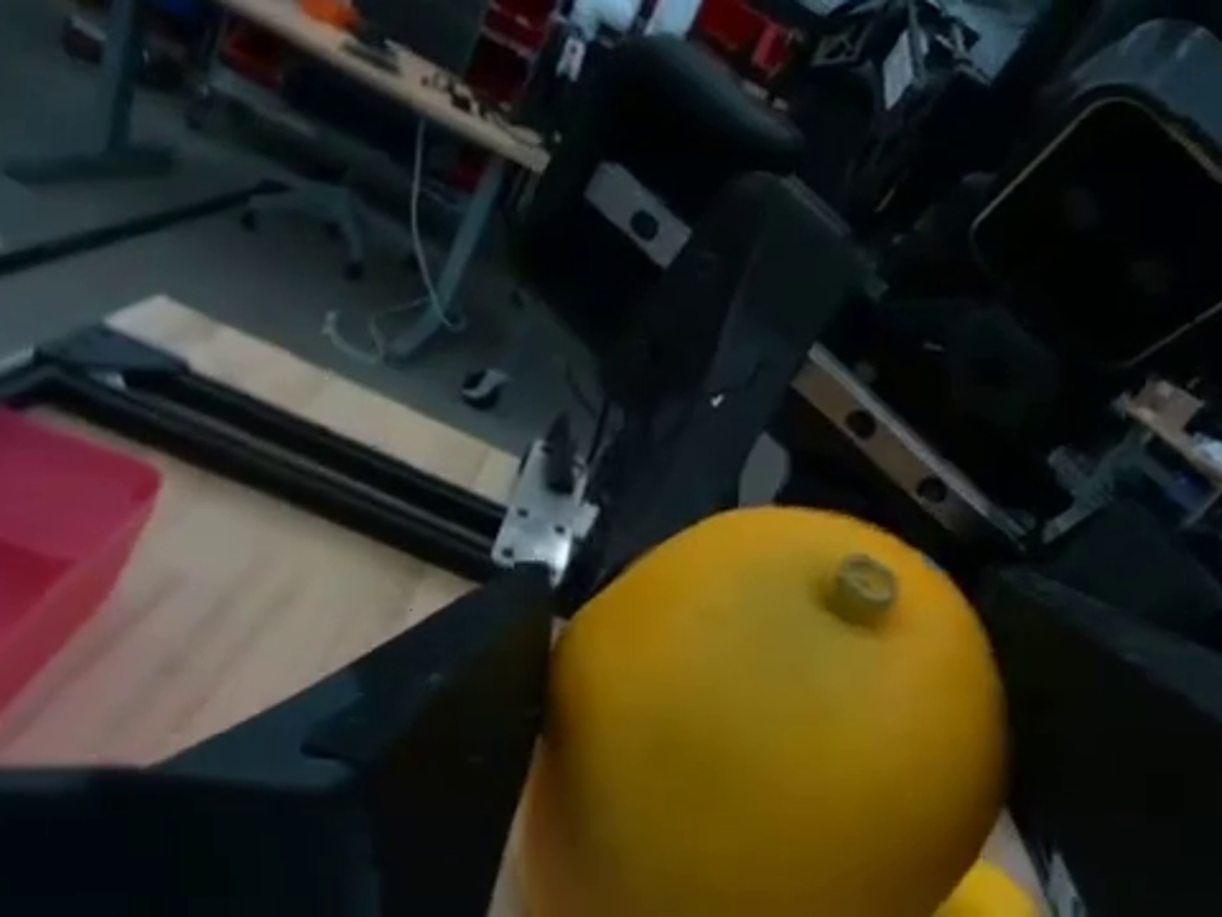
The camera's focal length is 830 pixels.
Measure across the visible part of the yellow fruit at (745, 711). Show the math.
Physical size ≈ 4.9 cm
Opposite edges: (548, 711), (1001, 711)
Apparent size = 1001 - 548 = 453 px
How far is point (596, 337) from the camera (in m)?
0.177
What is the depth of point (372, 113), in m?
3.013
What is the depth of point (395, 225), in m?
3.294
